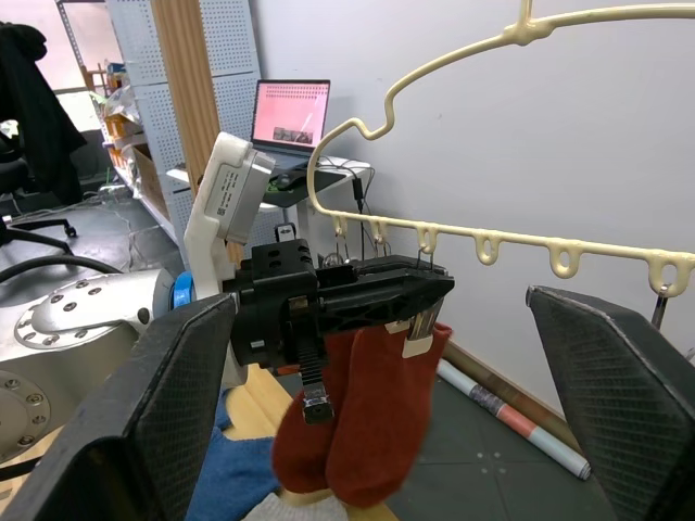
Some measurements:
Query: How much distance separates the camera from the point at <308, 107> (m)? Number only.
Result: 1.301
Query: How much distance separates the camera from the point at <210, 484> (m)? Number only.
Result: 0.382
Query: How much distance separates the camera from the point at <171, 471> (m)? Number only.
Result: 0.067
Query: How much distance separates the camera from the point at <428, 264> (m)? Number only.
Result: 0.223
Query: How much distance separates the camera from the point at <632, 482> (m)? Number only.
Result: 0.069
